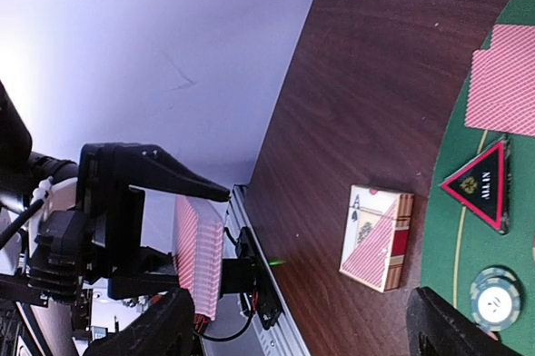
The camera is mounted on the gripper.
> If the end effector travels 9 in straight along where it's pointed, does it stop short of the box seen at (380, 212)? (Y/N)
N
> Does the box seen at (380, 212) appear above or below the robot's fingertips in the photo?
above
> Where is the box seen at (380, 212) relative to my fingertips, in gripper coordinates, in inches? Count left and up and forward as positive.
[-2.9, -2.9, 6.1]
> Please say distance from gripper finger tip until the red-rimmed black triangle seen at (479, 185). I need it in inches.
6.4
